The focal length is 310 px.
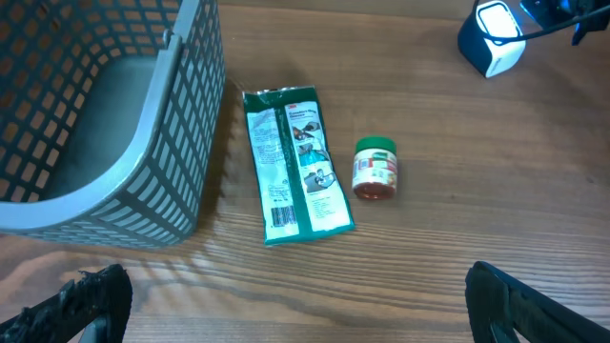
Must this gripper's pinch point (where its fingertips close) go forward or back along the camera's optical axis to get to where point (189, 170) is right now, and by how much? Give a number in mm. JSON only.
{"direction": "forward", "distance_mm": 280}

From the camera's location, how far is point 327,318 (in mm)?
424

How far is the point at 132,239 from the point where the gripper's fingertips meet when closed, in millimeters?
319

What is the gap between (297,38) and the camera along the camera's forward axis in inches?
26.24

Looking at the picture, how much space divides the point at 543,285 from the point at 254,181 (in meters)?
0.467

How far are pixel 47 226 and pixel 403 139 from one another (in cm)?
50.9

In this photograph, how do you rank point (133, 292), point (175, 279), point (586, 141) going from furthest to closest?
point (586, 141)
point (175, 279)
point (133, 292)

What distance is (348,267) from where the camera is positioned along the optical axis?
0.456 m

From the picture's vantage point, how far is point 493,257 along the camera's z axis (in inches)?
18.42

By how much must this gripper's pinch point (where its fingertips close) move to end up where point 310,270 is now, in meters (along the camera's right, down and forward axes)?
(0.007, 0.110, 0.357)

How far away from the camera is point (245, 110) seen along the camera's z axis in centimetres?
56.7

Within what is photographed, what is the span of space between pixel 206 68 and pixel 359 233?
0.322m

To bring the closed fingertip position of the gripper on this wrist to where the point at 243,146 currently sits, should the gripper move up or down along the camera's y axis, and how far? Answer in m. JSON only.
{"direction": "up", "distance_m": 0.079}

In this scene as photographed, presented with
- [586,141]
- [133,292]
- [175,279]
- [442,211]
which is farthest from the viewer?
[586,141]

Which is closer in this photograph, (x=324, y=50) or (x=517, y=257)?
(x=517, y=257)

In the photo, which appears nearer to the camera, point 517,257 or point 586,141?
point 517,257

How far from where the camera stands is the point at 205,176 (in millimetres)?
512

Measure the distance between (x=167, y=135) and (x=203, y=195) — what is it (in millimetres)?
227

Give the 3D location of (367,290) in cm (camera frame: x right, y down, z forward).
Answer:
(8.8, 16.9, 44.2)

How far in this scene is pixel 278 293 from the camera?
0.437m

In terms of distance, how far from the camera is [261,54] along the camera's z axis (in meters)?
0.642

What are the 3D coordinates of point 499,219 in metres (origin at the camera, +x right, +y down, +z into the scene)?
(0.314, 0.077, 0.496)

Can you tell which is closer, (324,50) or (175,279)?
(175,279)

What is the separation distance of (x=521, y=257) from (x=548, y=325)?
0.503 meters

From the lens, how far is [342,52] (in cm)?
65.2

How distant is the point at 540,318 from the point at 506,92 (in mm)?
682

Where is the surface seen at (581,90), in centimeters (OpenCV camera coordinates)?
(56.4, -16.6, 62.5)
